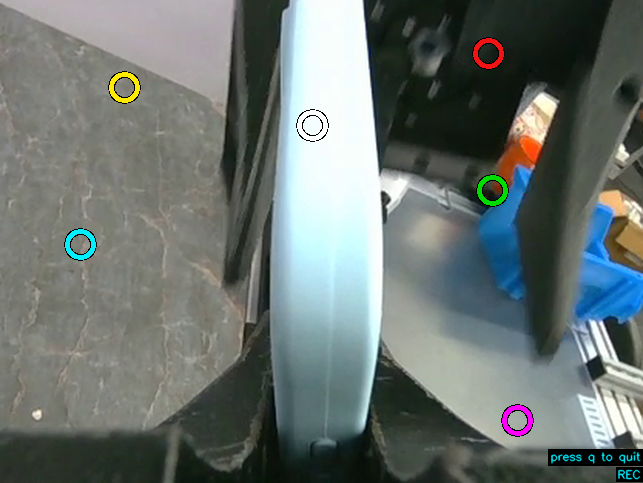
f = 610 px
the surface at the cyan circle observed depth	54 centimetres
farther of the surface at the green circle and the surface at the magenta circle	the surface at the green circle
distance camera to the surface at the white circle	8 centimetres
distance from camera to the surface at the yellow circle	70 centimetres
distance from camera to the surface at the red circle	20 centimetres
